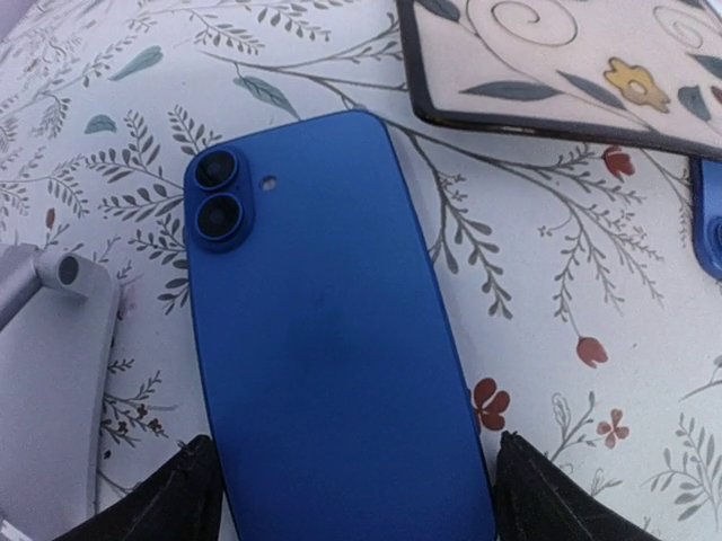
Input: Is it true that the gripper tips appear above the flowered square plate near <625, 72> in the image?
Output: No.
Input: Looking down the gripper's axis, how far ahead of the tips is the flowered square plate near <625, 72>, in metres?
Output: It's 0.086 m.
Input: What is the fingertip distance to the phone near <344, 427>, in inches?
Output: 0.4 in in a straight line.
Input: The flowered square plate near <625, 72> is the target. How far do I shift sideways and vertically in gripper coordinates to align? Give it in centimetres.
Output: Go 11.5 cm right and 10.9 cm up.
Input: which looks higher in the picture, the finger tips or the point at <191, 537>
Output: In the picture, the finger tips appear higher than the point at <191, 537>.
